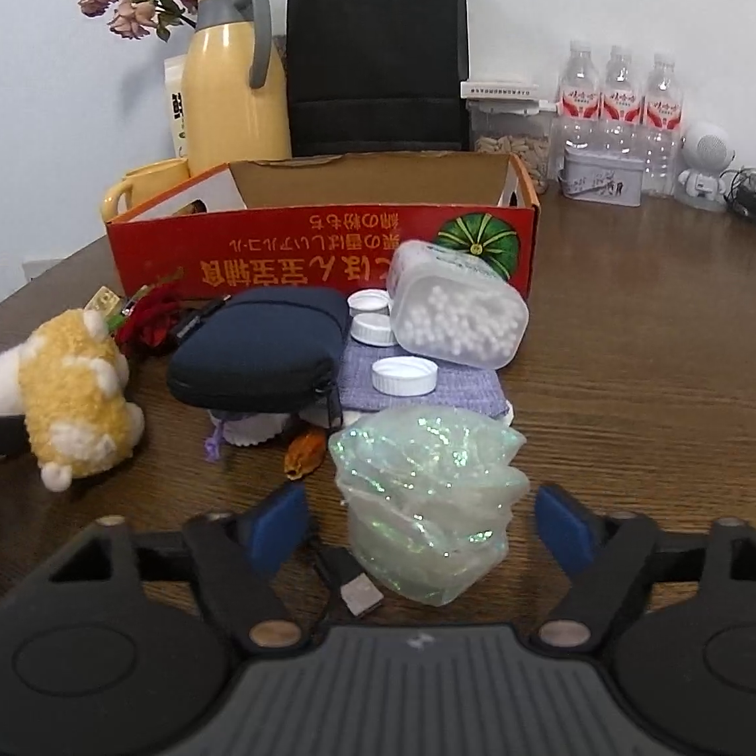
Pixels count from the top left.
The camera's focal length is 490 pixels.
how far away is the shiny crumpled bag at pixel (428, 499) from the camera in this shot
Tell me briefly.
The camera is separated from the shiny crumpled bag at pixel (428, 499) by 13.2 cm.

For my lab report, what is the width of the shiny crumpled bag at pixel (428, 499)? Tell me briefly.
Measured across, the shiny crumpled bag at pixel (428, 499) comes to 5.6 cm.

